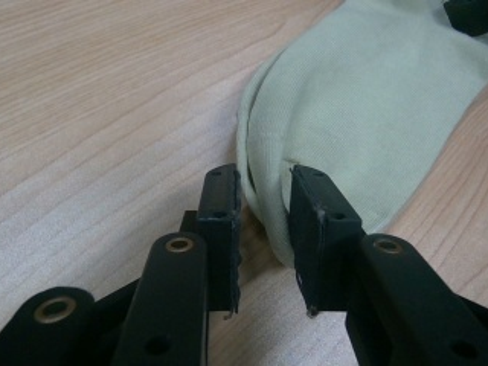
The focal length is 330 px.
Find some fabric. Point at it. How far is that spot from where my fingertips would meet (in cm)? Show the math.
Where the fingertips would meet: at (261, 205), depth ~ 11.4 cm
Fabric: at (357, 99), depth ~ 13.2 cm
Ahead = object depth - fingertip depth = 13.2 - 11.4 = 1.8 cm
Right of the fingertips ~ 4.0 cm
Down from the fingertips ~ -4.1 cm
Distance = sqrt(ahead**2 + right**2 + down**2) = sqrt(1.8**2 + 4.0**2 + (-4.1)**2) = 6.0 cm
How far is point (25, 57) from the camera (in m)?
0.133
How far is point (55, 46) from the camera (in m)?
0.138
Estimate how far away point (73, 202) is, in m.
0.113
